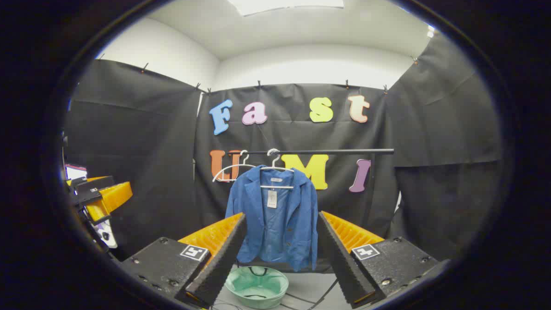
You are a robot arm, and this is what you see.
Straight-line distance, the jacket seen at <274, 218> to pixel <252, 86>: 50 inches.
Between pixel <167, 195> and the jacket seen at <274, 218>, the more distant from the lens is pixel <167, 195>.
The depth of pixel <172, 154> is 41 inches.
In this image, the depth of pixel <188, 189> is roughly 43 inches.
